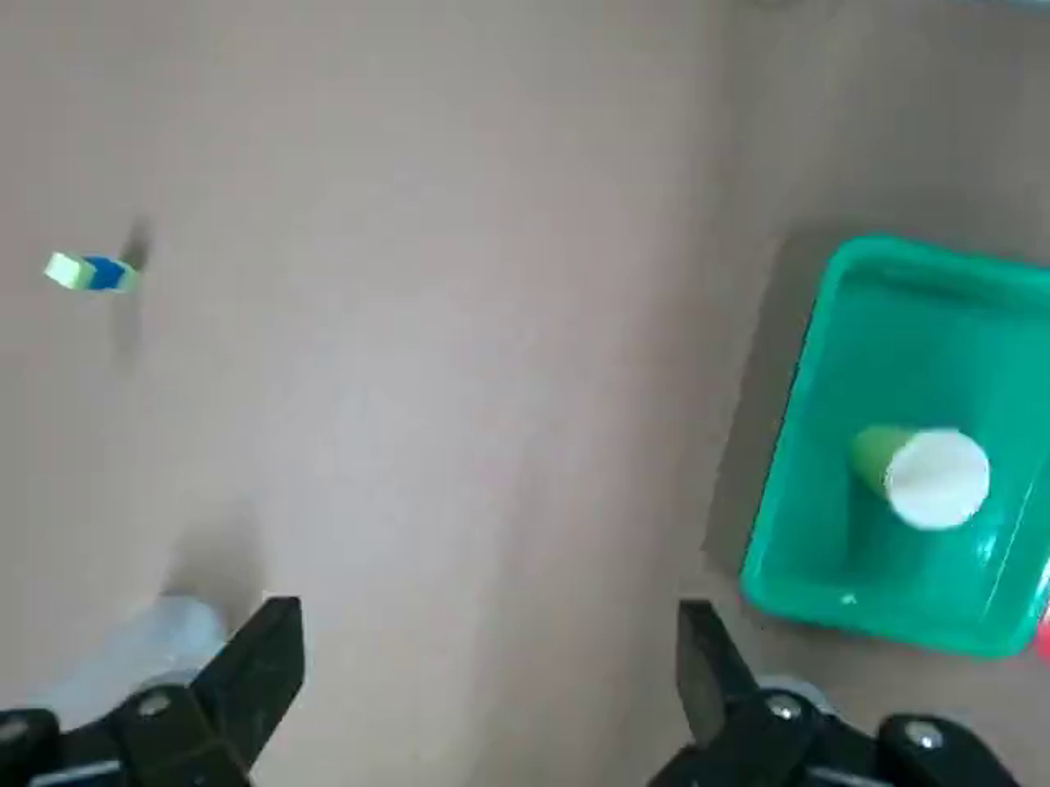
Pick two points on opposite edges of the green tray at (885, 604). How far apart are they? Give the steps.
Real size ≈ 33.7 cm
Edge pixels: (883, 639), (964, 254)
Size in pixels = √((964 - 883)² + (639 - 254)²) = 393 px
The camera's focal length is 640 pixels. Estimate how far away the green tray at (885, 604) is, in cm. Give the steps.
Distance = focal length × real size / size in pixels = 640 × 33.7 / 393 = 54.9 cm
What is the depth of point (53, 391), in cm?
58.9
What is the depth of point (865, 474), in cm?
53.0
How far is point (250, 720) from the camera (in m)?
0.12
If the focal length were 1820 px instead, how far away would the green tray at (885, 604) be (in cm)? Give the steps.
Distance = focal length × real size / size in pixels = 1820 × 33.7 / 393 = 156.1 cm
